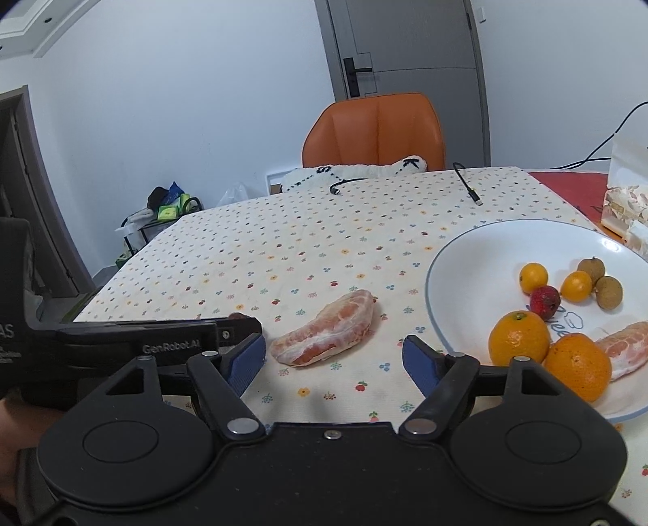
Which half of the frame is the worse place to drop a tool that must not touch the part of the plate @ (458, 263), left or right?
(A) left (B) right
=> B
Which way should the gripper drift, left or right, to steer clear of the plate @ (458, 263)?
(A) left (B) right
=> A
